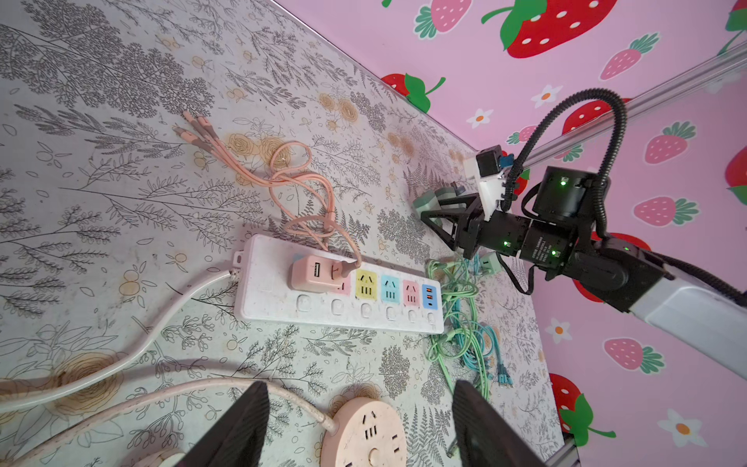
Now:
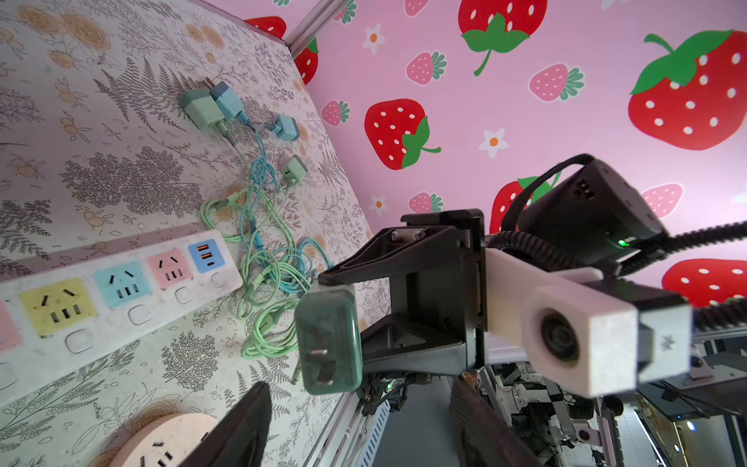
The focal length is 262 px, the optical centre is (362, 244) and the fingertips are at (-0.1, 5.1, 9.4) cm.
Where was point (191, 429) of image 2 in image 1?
[390, 421]
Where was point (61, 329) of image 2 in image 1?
[362, 298]
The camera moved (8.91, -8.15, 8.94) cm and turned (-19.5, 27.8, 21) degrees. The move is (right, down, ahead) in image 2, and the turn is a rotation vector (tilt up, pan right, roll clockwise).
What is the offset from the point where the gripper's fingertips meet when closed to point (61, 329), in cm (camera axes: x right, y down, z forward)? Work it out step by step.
In image 1: (362, 298)
Lens distortion: small
Without the rotation = (362, 298) rotated by (19.5, -27.8, -21) degrees = (232, 231)
Parallax in x = 232 - 61 = 171 px
Pixels from centre = 232 - 362 = -130 px
Depth = (focal length * move right - pixels from centre * move ahead) / parallax = (262 * 8.91 - (-130) * 8.94) / 171 = (2334.42 - (-1162.2)) / 171 = 3496.62 / 171 = 20.4 cm
Right of the camera ≈ -23.6 cm
Down from the camera ≈ 6.1 cm
From the fingertips = (right, down, depth) - fingertips = (-23.6, 6.1, 20.4) - (-0.1, 5.1, 9.4) = (-23.5, 1.0, 11.0) cm
Between the fingers? no
